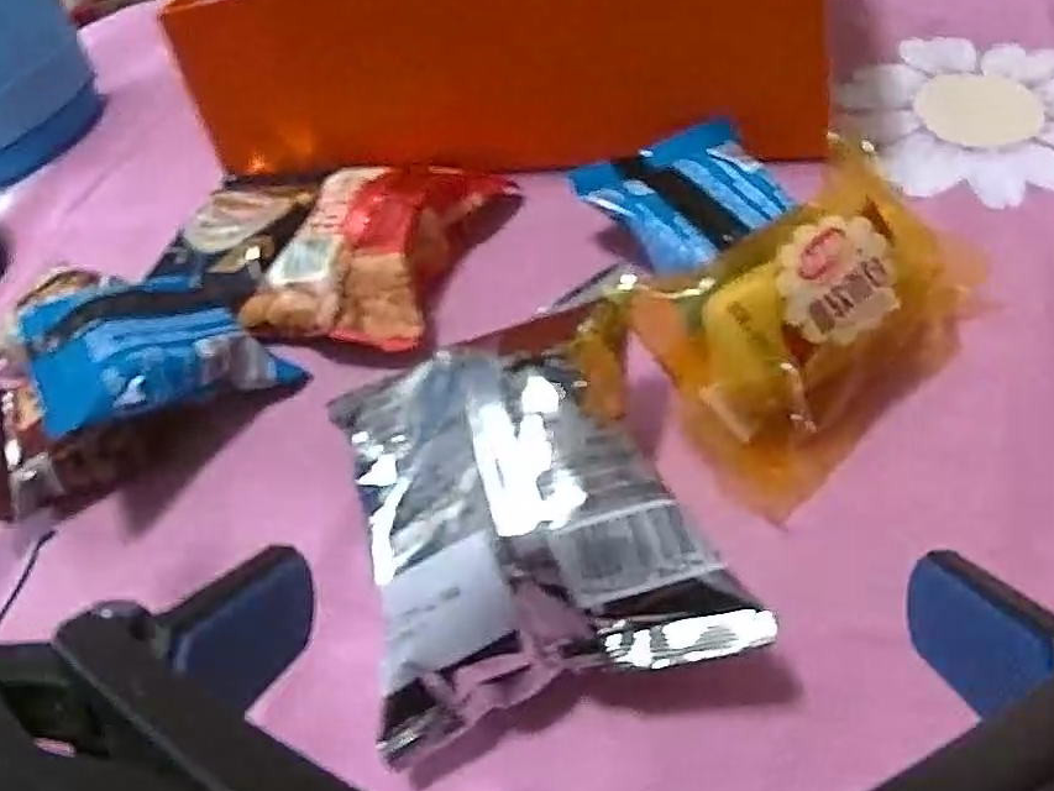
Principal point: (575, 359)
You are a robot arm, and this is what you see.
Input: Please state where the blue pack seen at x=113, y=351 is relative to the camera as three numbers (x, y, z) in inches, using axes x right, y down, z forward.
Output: -6.6, 0.2, 10.7
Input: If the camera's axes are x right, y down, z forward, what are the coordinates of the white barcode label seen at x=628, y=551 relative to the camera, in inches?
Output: 0.1, 1.9, 7.8
